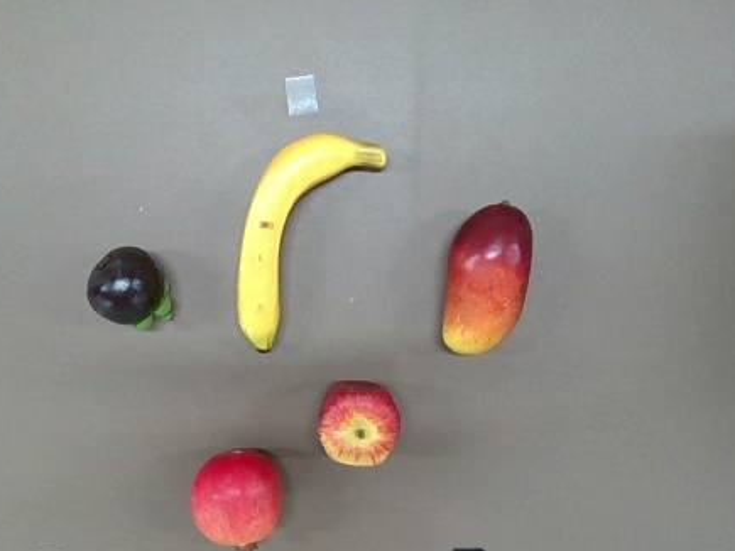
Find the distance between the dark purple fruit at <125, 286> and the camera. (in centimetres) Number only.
49.0
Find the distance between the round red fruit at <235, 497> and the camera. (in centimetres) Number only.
50.3
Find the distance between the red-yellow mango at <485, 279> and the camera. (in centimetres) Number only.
50.5
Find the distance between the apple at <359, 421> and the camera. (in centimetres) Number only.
50.8
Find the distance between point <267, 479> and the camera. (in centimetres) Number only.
52.3
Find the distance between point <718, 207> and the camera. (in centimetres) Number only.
56.6
